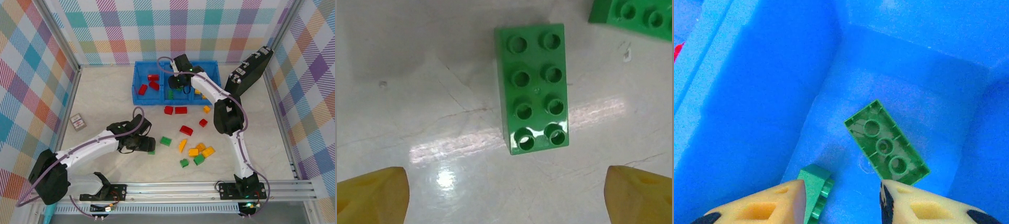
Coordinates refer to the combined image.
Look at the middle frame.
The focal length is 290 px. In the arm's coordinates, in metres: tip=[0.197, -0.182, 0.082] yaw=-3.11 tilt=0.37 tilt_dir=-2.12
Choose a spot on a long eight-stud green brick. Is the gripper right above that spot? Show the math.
Long eight-stud green brick: pixel (534, 90)
Going straight down, the gripper lands at: (480, 121)
Error right in the image ≈ 0.024 m
Error up in the image ≈ 0.020 m
Image right, in the arm's axes = (cos(yaw), sin(yaw)) = (cos(-3.11), sin(-3.11)) = (-1.000, -0.032)
Image up, in the arm's axes = (-sin(yaw), cos(yaw)) = (0.032, -1.000)
Move = error right · image right + error up · image up = 0.024 · (-1.000, -0.032) + 0.020 · (0.032, -1.000) = (-0.023, -0.021) m
Goal = tip + move = (0.197, -0.182) + (-0.023, -0.021) = (0.174, -0.203) m
Length of the move = √((-0.023)² + (-0.021)²) = 0.031 m
Lined up (within 0.02 m)? 0.031 ≥ 0.02, so no
